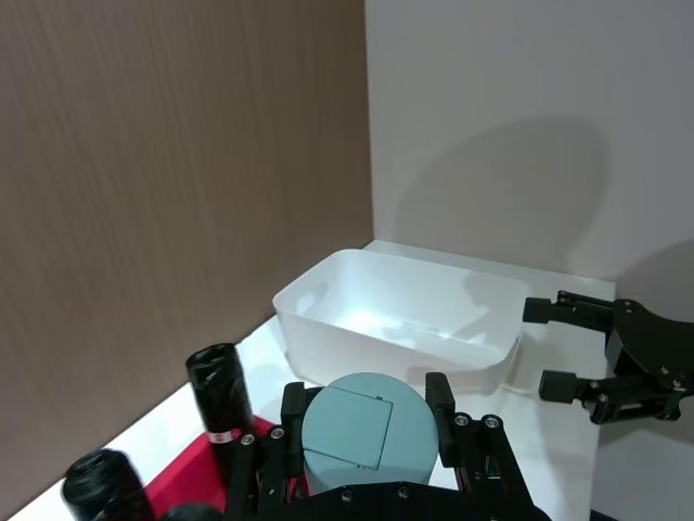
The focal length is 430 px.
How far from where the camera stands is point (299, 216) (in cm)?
75.3

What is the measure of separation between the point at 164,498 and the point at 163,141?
14.83 inches

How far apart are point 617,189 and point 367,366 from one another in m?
0.519

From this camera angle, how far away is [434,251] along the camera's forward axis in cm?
92.6

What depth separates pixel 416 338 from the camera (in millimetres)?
657

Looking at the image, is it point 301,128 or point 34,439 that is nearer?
point 34,439

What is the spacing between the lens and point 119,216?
18.67 inches

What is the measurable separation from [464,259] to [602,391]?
2.150ft

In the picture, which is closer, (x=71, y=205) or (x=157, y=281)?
(x=71, y=205)

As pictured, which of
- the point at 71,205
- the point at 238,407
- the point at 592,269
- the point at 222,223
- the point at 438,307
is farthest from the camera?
the point at 592,269

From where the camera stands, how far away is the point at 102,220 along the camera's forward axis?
45.9 centimetres

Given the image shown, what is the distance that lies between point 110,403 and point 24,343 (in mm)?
131

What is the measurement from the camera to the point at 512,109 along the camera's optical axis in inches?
28.84

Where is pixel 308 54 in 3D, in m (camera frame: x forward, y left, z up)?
(0.692, 0.066, 0.324)

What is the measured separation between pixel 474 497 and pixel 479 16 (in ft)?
2.483

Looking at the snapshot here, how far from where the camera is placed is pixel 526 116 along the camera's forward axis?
72.5 cm

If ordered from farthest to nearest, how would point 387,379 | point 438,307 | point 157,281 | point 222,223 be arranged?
point 438,307 → point 222,223 → point 157,281 → point 387,379

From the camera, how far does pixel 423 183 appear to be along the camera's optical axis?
87.8 cm

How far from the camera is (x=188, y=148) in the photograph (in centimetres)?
53.4

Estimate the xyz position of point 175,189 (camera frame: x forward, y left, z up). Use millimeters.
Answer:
(529, 216, 80)

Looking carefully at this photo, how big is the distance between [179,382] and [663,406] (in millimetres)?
548

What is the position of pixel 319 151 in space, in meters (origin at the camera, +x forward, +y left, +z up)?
(0.765, 0.053, 0.183)

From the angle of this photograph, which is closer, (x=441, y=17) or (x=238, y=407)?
(x=238, y=407)
